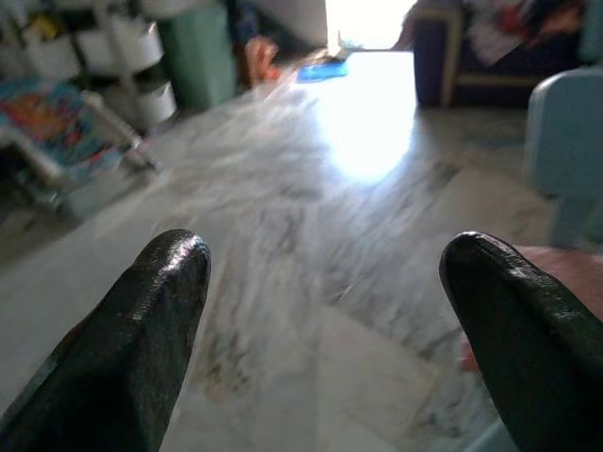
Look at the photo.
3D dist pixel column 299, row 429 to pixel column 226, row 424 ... 6 in
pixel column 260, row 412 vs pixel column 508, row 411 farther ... pixel column 260, row 412
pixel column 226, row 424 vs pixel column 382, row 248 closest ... pixel column 226, row 424
